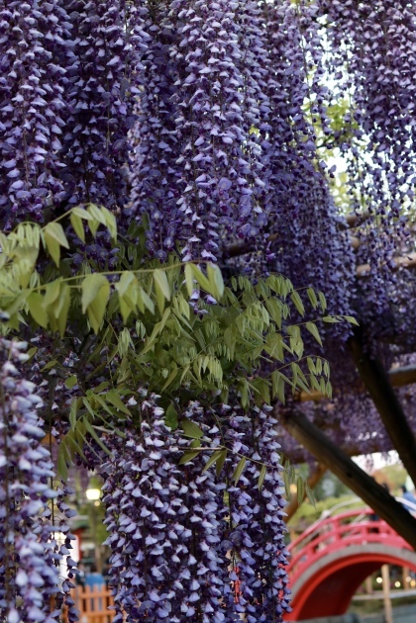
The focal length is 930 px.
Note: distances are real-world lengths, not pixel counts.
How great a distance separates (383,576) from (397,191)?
21.5 m

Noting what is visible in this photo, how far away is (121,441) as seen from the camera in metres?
3.04

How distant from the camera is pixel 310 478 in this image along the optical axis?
12.8 metres

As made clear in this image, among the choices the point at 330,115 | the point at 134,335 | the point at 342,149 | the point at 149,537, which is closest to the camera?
the point at 149,537

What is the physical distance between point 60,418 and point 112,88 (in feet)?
3.87

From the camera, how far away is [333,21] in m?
4.04

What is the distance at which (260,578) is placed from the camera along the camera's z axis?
129 inches

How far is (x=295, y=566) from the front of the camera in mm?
19295

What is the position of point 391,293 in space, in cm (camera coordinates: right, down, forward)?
(135, -14, 689)

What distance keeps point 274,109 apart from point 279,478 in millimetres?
1464

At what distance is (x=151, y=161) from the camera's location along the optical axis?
3.53 meters

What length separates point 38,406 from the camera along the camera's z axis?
9.77 feet

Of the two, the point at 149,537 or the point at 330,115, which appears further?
the point at 330,115

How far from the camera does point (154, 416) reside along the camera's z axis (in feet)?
9.67

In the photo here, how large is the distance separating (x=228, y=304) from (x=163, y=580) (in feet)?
4.60

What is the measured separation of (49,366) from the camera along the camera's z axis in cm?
309

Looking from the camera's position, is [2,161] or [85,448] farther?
[85,448]

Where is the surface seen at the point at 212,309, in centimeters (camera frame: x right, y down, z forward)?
(2, -1, 331)

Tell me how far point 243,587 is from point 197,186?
1354 mm

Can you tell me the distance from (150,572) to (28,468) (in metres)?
0.89

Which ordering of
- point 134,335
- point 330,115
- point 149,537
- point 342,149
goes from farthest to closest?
point 330,115, point 342,149, point 134,335, point 149,537

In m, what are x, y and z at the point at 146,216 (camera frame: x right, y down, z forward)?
(-0.23, -0.36, 3.51)

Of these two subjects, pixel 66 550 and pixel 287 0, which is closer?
pixel 66 550
